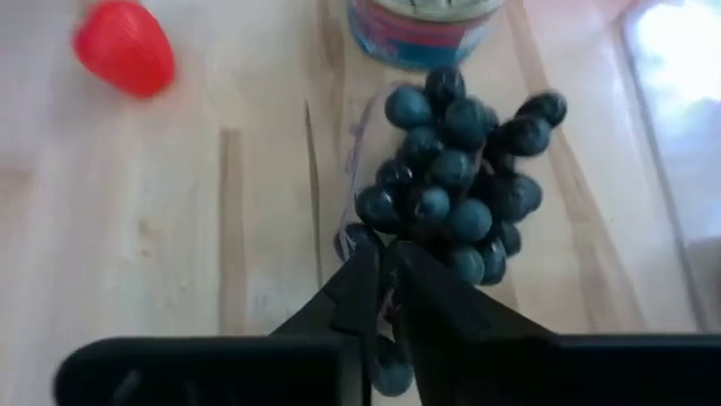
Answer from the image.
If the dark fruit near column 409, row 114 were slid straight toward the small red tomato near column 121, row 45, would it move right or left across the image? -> left
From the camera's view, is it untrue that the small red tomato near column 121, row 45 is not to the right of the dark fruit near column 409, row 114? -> no
